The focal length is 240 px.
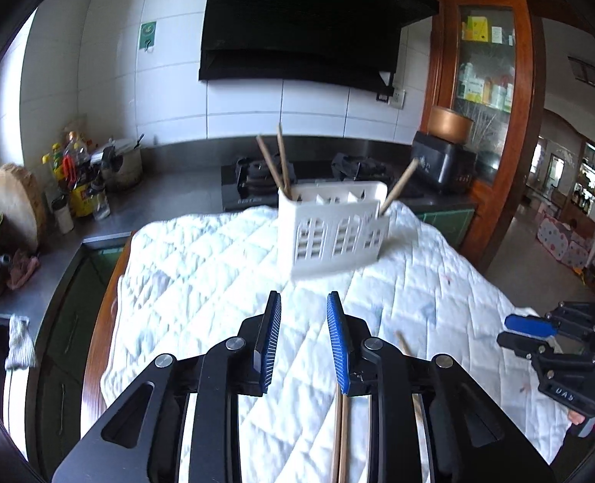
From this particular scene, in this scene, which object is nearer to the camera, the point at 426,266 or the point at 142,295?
the point at 142,295

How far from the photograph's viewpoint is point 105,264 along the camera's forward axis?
20.46 inches

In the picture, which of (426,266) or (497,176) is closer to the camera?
(426,266)

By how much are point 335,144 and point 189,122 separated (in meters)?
0.69

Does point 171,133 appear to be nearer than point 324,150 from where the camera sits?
Yes

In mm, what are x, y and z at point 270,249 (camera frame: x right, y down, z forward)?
(-52, 16, 456)

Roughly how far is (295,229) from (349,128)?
0.96 m

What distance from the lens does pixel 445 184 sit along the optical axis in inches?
33.87

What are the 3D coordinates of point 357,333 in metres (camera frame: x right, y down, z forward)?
(0.023, 0.035, 0.083)

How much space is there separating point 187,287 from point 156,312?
0.07m

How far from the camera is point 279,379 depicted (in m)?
0.25

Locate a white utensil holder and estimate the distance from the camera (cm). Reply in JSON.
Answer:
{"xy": [333, 231], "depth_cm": 35.4}

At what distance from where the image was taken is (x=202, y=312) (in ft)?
1.05

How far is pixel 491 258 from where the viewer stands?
102.5 cm

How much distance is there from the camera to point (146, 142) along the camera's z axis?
817 millimetres

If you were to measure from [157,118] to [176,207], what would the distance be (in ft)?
1.68

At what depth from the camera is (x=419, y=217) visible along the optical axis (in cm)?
80.2

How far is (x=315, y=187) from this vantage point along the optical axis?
370 mm
